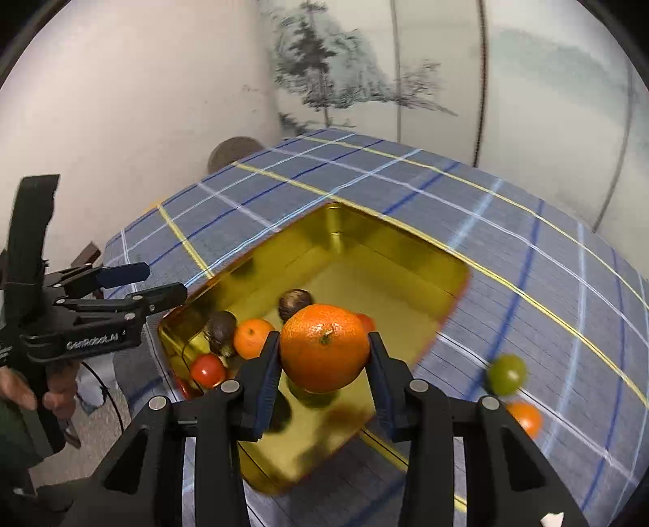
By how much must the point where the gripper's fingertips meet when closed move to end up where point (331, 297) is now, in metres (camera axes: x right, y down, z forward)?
(0.008, -0.015, 0.119)

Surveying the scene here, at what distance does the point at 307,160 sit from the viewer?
1.660ft

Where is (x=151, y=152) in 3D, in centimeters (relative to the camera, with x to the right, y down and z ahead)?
(-108.2, -77.9, 115.5)

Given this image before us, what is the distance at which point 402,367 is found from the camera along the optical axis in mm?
89

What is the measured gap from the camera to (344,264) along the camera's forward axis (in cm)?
27.6

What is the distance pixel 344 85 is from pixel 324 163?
95.9cm

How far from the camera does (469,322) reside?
20.8 centimetres

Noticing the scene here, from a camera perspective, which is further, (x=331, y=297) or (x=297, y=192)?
(x=297, y=192)

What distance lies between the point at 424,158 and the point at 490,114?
395 mm

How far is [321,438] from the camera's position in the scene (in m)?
0.16

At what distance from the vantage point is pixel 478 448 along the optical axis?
0.05 metres

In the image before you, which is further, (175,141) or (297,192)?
(175,141)

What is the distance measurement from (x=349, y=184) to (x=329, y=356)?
365mm

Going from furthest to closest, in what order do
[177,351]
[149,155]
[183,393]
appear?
[149,155] > [177,351] > [183,393]

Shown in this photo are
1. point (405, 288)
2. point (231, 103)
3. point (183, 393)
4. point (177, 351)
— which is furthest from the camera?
point (231, 103)

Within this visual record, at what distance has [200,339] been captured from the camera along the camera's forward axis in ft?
0.74

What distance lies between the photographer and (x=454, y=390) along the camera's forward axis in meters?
0.17

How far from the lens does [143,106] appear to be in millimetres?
950

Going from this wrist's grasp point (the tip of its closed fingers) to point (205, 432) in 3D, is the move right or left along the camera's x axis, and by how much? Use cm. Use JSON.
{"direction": "left", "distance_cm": 3.3}

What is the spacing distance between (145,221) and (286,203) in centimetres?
33.6

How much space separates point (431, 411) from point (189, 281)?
12.11 inches

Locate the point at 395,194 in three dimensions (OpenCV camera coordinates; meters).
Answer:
(0.115, -0.129, 0.370)

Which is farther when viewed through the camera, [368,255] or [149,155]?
[149,155]

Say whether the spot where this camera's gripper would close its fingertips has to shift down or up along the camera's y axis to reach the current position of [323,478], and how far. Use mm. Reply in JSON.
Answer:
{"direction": "down", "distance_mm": 108}

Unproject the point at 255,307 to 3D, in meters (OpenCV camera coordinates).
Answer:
(-0.069, 0.033, 0.249)

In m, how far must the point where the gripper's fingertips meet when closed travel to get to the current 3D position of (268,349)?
0.04

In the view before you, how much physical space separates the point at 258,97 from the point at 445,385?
1.93 metres
